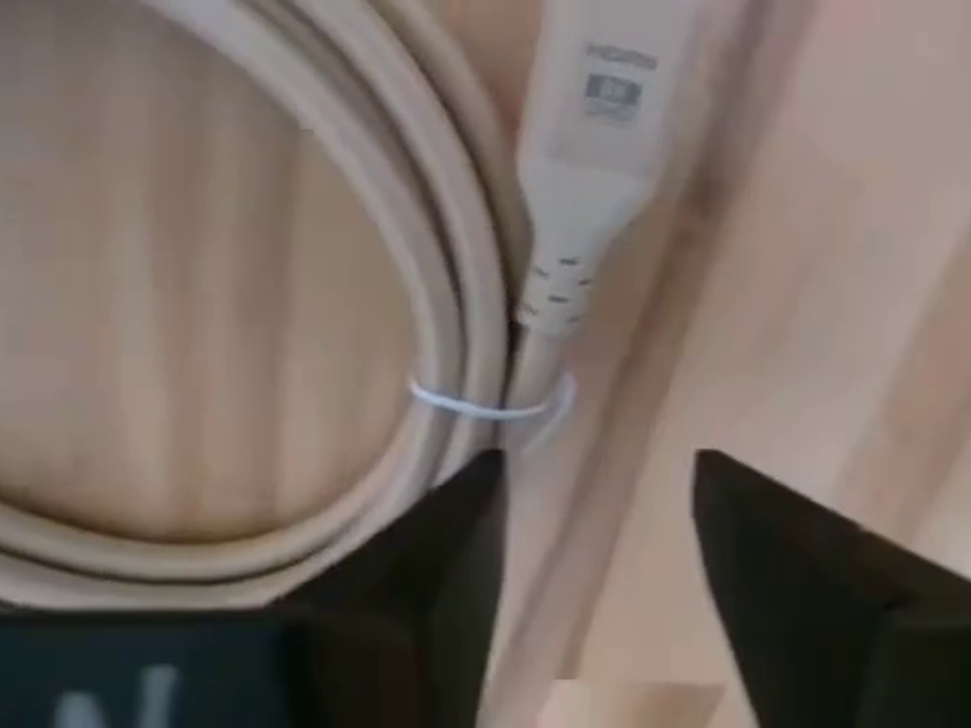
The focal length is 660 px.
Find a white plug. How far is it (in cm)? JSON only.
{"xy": [613, 57], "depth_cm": 7.8}
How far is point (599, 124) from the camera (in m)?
0.08
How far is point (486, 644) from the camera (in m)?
0.09
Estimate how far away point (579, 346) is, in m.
0.12
